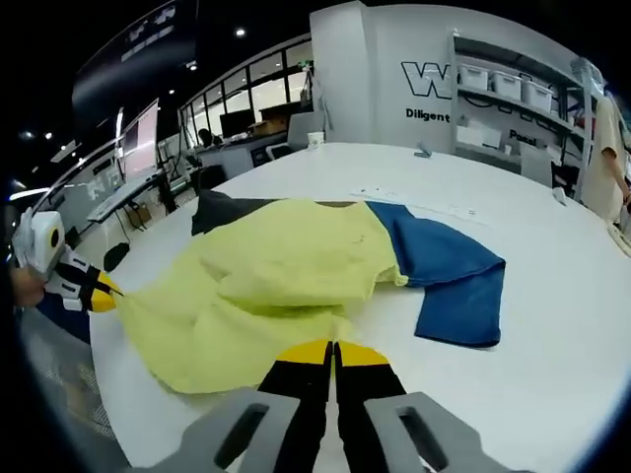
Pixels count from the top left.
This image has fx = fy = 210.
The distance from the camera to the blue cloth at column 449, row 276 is 8.1 in.
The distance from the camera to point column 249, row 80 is 123.2 in.
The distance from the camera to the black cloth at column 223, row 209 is 14.9 in.
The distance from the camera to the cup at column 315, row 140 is 32.5 in.
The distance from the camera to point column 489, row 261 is 8.3 in.
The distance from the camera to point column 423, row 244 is 9.8 in.
